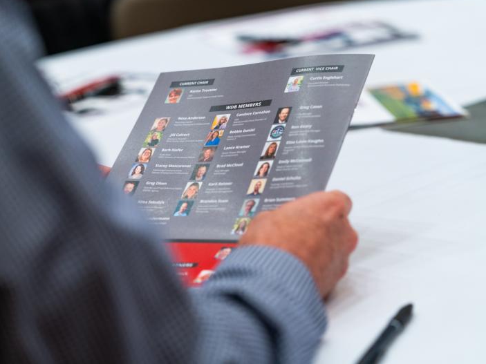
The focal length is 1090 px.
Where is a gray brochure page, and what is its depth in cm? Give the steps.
Pixel: (238, 141)
Edges: (126, 193), (367, 73)
Size in the image = √((367 − 126)² + (193 − 73)²) = 269 px
Physical size ≈ 26.0 cm
Distance = focal length × physical size ÷ size in the image = 1090 × 26.0 ÷ 269 = 105.4 cm
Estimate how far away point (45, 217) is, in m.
0.741
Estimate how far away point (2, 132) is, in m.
0.740
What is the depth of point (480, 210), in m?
1.104
